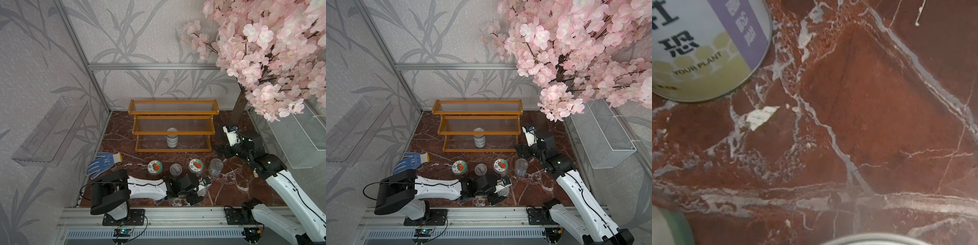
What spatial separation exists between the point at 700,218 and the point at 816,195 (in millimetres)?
53

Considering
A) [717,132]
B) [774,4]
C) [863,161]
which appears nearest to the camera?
[863,161]

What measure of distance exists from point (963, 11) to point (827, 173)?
0.111m

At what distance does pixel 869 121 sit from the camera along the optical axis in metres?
0.166

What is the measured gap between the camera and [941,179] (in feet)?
0.487

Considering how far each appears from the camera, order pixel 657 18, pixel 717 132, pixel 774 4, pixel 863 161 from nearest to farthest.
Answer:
pixel 657 18, pixel 863 161, pixel 717 132, pixel 774 4

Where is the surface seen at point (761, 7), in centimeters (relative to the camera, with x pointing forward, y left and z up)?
(18.3, 2.4, 5.3)

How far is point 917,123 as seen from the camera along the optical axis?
16.1 centimetres

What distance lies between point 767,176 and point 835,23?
0.281 feet

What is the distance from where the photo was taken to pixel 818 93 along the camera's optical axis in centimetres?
17.8

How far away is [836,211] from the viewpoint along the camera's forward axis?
152 mm

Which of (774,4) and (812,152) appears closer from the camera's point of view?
(812,152)

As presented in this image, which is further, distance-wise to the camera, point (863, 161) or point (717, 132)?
point (717, 132)

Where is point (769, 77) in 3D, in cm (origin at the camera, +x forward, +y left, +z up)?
(18.6, 2.2, 2.1)

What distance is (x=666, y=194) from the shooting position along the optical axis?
17.2 cm

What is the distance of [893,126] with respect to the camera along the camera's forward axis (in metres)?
0.163

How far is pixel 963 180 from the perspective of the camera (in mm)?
146

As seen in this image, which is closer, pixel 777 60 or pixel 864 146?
pixel 864 146

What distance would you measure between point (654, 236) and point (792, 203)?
0.054 meters

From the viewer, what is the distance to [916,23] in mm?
183

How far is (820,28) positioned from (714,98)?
0.215ft

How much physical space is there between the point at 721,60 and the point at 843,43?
0.202 feet

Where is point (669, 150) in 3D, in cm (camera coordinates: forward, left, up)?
(18.0, 6.8, -1.4)
